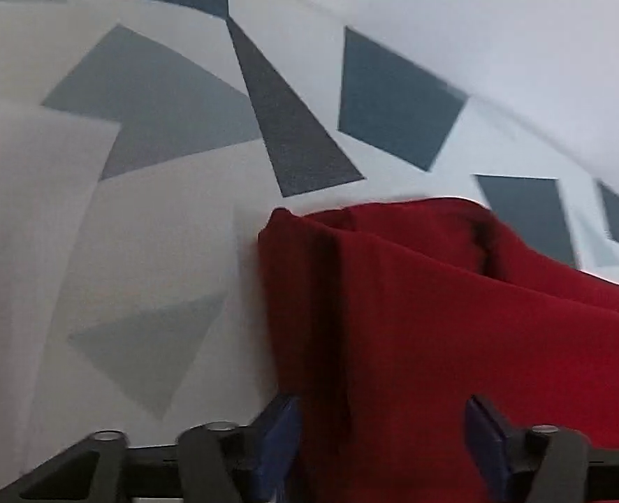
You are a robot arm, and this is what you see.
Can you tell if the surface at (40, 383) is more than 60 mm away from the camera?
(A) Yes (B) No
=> (A)
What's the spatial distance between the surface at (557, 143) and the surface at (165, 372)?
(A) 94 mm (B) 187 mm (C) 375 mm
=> (C)
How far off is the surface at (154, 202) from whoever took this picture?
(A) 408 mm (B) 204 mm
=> (B)
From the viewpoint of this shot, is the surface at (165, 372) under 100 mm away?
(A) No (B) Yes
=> (A)
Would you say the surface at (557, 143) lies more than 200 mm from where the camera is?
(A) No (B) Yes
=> (B)
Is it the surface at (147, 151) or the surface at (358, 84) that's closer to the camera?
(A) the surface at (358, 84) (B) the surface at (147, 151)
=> (B)
